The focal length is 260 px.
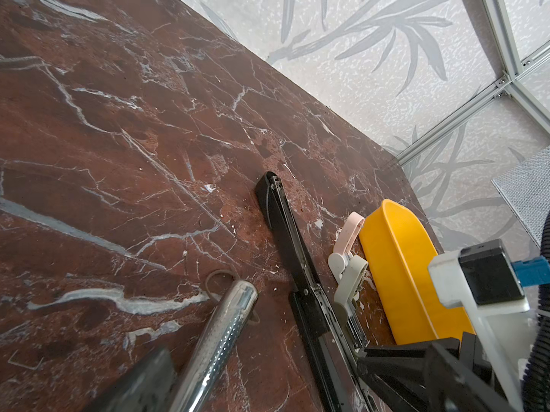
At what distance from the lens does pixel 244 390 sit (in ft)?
0.66

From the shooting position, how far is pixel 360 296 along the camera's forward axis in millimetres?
357

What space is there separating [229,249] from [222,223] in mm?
28

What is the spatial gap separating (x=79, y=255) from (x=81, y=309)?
0.115ft

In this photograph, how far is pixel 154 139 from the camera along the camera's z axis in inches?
10.78

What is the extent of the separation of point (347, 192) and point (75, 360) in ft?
1.45

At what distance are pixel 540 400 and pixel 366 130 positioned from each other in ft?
2.52

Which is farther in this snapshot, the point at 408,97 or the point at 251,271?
the point at 408,97

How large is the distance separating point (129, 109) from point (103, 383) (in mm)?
226

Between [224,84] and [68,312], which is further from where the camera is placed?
[224,84]

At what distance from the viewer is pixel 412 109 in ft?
2.54

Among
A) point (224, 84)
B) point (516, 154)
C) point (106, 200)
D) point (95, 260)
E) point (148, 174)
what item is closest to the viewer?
point (95, 260)

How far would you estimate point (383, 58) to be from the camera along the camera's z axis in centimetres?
63.0

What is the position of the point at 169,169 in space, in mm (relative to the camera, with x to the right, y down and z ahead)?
(-103, -33, 266)

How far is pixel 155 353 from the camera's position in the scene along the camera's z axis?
90 millimetres

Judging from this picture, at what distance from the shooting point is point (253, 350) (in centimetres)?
22.2

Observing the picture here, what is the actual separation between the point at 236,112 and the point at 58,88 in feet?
0.66

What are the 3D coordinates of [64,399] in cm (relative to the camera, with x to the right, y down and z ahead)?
(-11.4, 9.9, 14.7)

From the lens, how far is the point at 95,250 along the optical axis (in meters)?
0.19

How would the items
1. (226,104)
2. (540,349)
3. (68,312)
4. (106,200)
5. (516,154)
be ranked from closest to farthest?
(540,349) → (68,312) → (106,200) → (226,104) → (516,154)

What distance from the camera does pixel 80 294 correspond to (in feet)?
0.57

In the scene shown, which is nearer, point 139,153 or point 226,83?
point 139,153

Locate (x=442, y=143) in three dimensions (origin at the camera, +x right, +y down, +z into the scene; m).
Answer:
(0.577, -0.199, 0.836)
